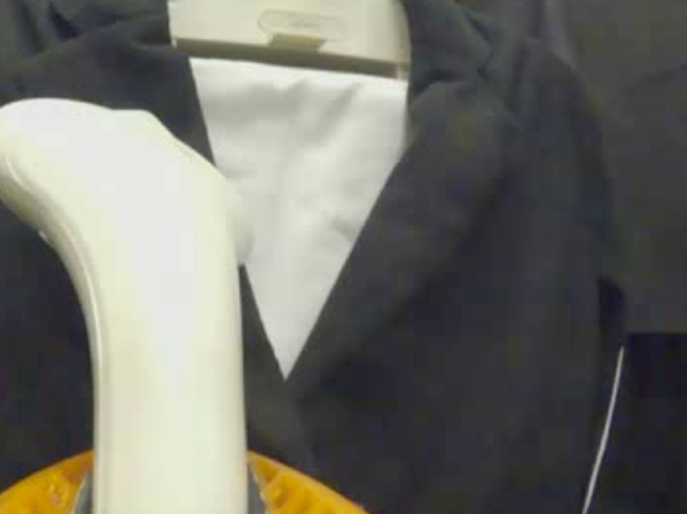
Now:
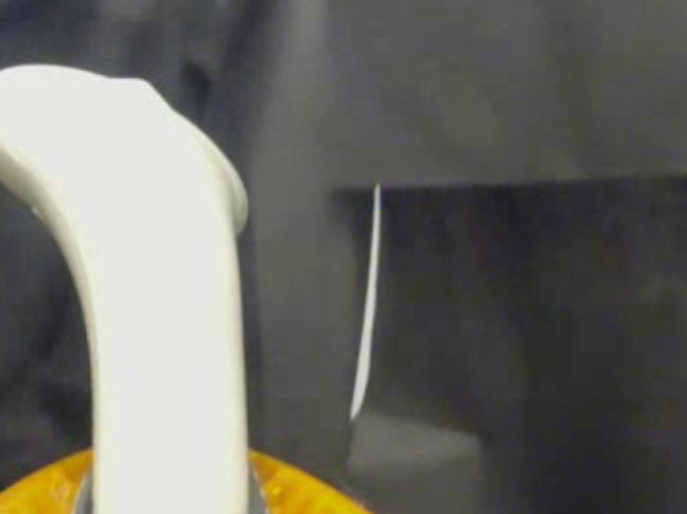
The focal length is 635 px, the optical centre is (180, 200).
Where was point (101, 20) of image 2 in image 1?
[542, 226]
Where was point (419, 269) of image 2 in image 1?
[662, 406]
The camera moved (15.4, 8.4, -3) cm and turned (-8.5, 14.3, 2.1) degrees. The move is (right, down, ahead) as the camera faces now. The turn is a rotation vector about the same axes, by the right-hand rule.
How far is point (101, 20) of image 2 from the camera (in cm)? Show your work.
In image 1: (542, 226)
Lens distortion: too large to triangulate
Depth ≈ 35.0 cm
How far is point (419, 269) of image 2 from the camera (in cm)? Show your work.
In image 1: (662, 406)
Lens distortion: too large to triangulate
Depth ≈ 84.2 cm
